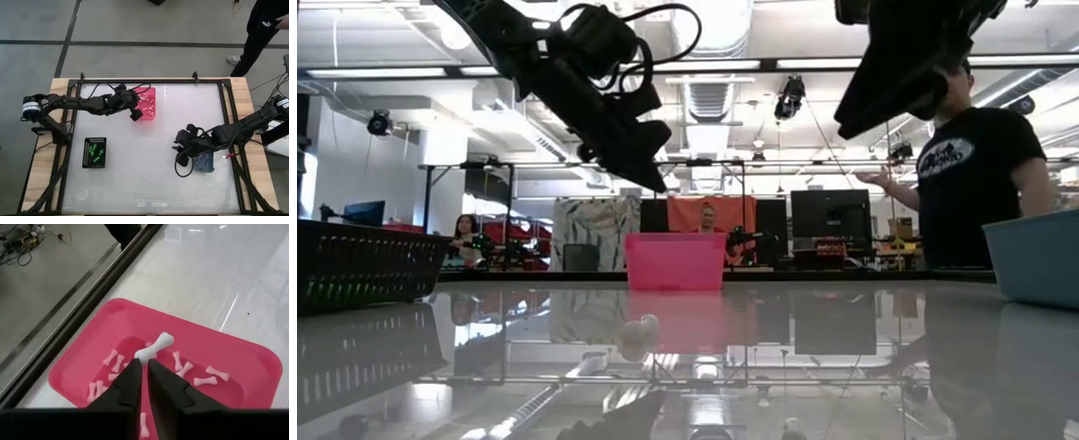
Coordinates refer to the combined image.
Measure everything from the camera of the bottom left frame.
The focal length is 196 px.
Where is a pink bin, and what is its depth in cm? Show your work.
Pixel: (246, 376)
Endpoints: (64, 352), (275, 354)
Size in pixels = √((275 − 64)² + (354 − 352)²) = 211 px
True size ≈ 19.4 cm
Distance = focal length × true size ÷ size in pixels = 196 × 19.4 ÷ 211 = 18.0 cm
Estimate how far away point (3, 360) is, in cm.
146.7
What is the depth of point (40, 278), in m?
1.963
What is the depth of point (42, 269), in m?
2.051
